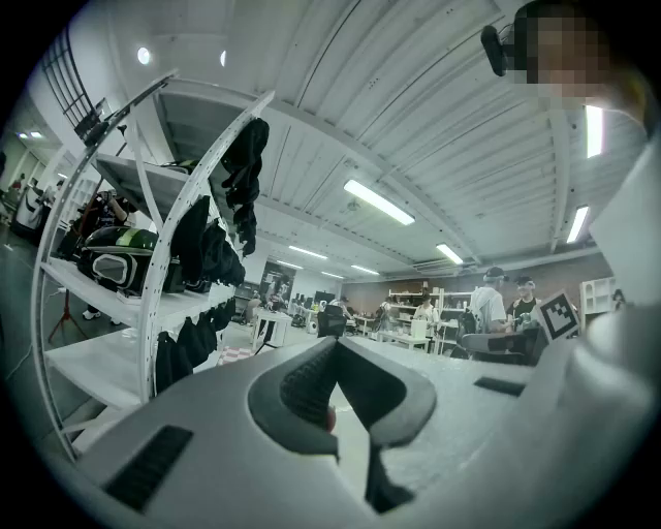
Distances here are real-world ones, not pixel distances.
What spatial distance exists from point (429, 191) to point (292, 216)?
247.6cm

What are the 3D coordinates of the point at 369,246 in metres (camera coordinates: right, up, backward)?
(0.939, 0.397, -3.893)

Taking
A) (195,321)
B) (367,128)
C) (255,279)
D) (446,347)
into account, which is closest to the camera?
(195,321)

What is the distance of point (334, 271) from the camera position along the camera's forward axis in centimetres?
529.1

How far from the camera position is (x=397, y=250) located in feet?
13.65

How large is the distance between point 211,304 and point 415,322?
291.1 cm

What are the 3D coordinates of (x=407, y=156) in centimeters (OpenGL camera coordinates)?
(87.4, 123.1, -151.0)

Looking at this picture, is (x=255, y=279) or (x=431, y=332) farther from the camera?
(x=255, y=279)

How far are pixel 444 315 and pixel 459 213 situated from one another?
2.82m

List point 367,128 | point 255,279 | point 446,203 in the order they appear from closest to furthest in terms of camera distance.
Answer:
1. point 367,128
2. point 446,203
3. point 255,279

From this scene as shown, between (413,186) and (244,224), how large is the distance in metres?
2.08

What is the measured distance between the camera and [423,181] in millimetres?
1780

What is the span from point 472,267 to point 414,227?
2296mm

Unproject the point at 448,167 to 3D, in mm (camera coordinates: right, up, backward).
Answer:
(1407, 1141, -1455)

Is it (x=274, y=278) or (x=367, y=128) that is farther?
(x=274, y=278)

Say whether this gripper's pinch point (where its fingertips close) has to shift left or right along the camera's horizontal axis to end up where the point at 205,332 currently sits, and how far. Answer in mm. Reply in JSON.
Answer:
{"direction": "left", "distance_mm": 576}

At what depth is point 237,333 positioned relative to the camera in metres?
3.02

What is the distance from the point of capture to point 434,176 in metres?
1.65

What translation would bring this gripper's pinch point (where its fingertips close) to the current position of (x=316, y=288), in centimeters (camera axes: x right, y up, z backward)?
(-55.9, -88.1, -523.0)

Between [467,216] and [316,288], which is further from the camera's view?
[316,288]

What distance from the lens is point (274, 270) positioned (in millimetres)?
4873

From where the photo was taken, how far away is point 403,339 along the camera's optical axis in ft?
7.37

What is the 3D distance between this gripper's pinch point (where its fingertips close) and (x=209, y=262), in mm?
620

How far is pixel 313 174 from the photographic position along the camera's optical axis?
211.3cm

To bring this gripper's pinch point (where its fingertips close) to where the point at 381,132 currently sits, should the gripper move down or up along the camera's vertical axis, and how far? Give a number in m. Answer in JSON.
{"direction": "up", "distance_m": 1.406}

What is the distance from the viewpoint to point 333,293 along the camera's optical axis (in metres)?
5.46

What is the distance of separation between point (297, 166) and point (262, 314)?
236.0 centimetres
